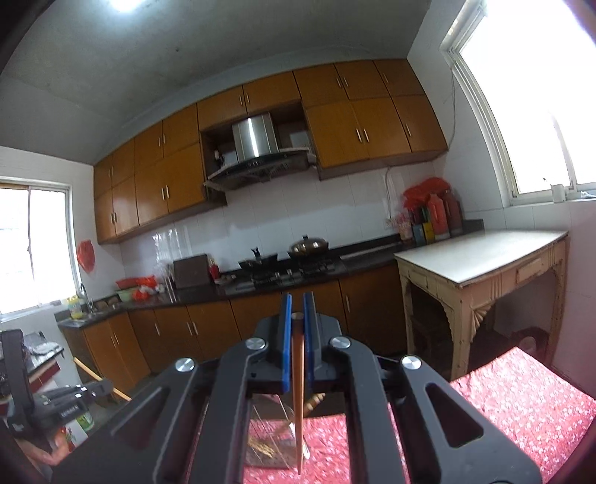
I'm checking: the spot at (479, 188) further than 2 meters from the camera? True or false?
Answer:
false
distance from camera to the spot at (405, 118) in m? Roughly is fine.
Answer:
1.5 meters
Depth-wise, the spot at (329, 365) or the spot at (357, 270): which comes first?
Answer:
the spot at (329, 365)
